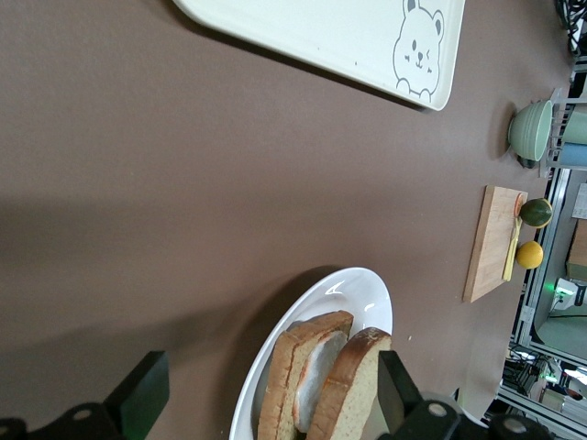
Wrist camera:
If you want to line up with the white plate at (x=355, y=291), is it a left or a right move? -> right
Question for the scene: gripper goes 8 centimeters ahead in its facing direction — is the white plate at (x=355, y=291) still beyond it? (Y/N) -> Y
